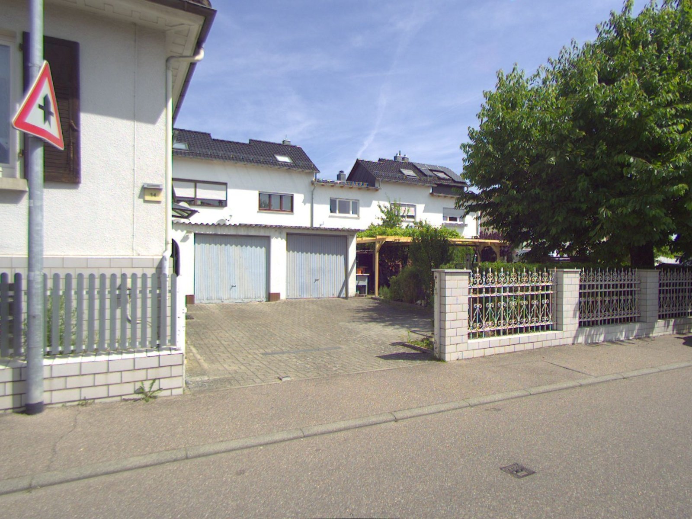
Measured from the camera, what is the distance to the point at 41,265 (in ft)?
16.3

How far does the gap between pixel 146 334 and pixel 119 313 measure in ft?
3.41

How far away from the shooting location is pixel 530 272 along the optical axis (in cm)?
784

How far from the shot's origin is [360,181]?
3203cm

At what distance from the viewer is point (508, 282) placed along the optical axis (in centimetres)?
756

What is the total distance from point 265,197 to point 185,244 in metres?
16.1

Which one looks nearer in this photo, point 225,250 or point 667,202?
point 667,202

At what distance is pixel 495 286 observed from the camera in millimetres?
8143

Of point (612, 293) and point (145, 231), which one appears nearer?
point (145, 231)

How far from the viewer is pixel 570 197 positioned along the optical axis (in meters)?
9.74

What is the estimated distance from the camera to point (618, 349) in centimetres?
764

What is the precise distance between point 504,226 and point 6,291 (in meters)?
13.2

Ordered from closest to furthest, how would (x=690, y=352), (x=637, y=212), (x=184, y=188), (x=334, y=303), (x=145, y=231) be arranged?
(x=145, y=231) → (x=690, y=352) → (x=637, y=212) → (x=334, y=303) → (x=184, y=188)

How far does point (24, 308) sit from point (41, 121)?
223 centimetres

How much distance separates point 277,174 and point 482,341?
24042 mm

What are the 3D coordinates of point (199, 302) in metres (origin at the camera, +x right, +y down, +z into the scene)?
(-4.62, 1.31, 13.54)

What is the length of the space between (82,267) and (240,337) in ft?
11.6

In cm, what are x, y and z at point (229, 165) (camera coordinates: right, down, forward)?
(-746, -577, 2759)

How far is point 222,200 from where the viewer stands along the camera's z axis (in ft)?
89.9

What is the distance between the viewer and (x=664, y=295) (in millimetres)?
10919

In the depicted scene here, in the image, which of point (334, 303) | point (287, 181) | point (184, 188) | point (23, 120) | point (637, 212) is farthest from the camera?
point (287, 181)

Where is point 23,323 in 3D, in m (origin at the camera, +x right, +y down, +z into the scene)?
(-3.68, 0.70, 4.94)

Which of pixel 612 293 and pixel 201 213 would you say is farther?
pixel 201 213
